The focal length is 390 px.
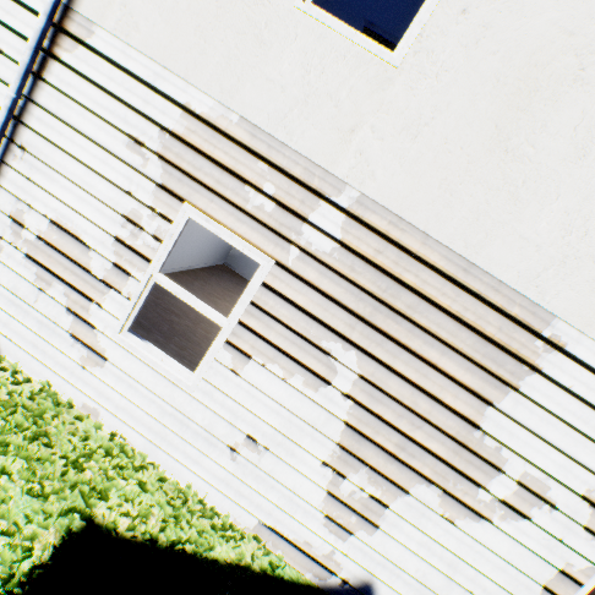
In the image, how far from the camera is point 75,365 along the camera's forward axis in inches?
161

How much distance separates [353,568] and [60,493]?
9.41 feet

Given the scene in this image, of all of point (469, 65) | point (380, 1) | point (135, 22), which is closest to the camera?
point (469, 65)

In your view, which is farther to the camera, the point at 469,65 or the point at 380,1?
the point at 380,1

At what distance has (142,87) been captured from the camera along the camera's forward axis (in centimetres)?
360

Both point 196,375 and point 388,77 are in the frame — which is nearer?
point 388,77

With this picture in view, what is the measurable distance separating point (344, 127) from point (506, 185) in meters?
1.43

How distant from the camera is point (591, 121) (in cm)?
317

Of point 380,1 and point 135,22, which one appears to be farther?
point 380,1

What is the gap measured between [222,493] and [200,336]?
394 centimetres

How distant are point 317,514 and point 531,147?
3.86m

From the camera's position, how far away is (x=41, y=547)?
9.17ft

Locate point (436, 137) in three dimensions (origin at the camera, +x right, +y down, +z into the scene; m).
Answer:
(1.16, -1.34, 3.33)

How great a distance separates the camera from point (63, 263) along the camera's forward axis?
3.95 m

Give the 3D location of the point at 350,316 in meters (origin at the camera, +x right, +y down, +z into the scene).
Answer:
(0.48, 0.18, 3.63)

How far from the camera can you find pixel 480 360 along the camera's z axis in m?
3.54

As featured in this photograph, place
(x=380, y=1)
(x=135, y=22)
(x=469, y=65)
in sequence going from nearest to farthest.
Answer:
1. (x=469, y=65)
2. (x=135, y=22)
3. (x=380, y=1)

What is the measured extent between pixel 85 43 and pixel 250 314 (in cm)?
299

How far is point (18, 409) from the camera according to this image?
372 centimetres

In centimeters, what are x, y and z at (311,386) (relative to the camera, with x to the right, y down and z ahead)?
(13, 85, 378)

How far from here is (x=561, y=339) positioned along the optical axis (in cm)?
342

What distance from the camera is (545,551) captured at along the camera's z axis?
370 cm

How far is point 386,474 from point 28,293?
411 cm
